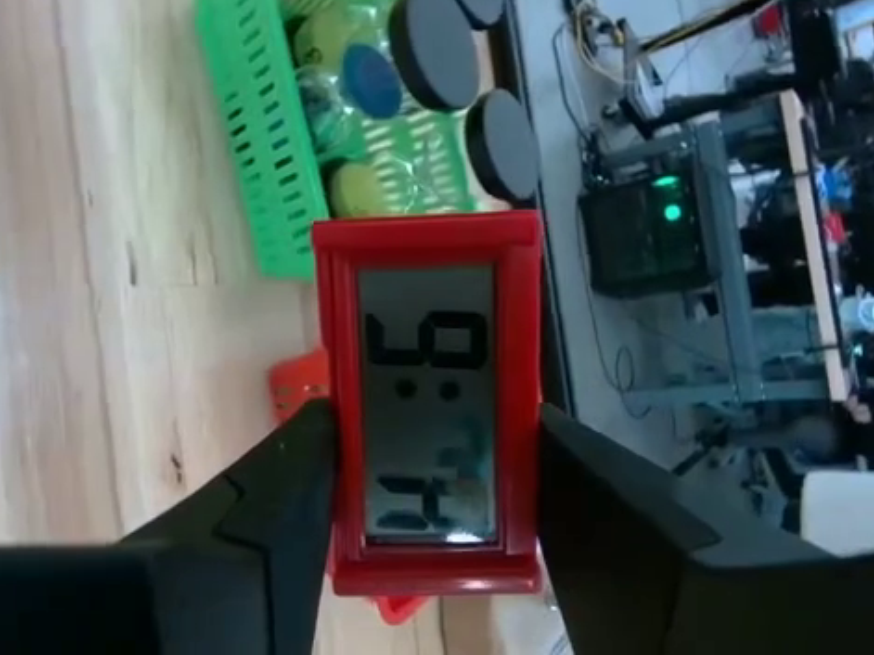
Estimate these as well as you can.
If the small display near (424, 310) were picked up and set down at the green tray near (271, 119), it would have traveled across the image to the left.
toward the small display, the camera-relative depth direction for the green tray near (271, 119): closer
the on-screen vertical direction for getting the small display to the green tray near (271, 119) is up
